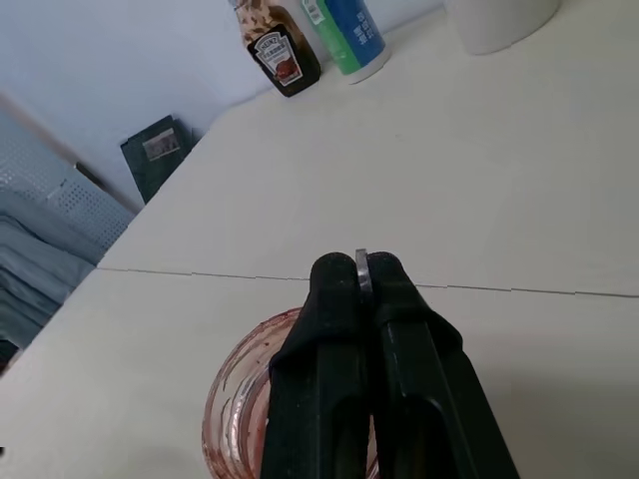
Out of the spoon at (364, 272) and the point at (291, 273), which is closer in?
Answer:
The spoon at (364, 272).
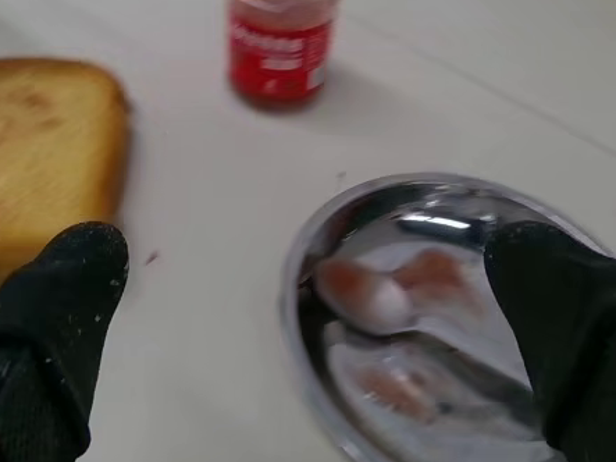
Out of the point at (148, 102) and the spoon at (370, 294), which is closer in?
Answer:
The spoon at (370, 294).
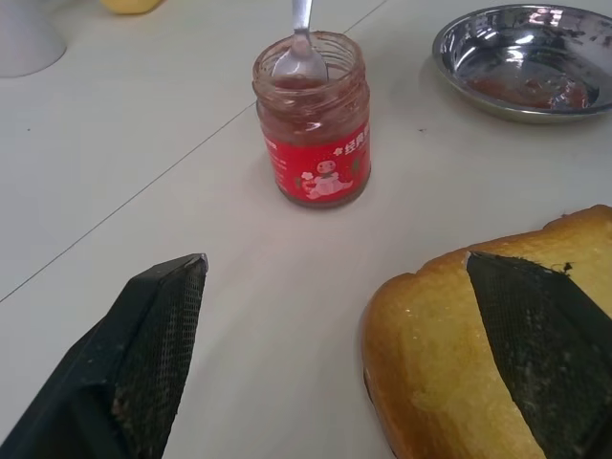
Out of the round shallow steel dish at (522, 58) and the spoon at (300, 53), which is closer in?
Answer:
The spoon.
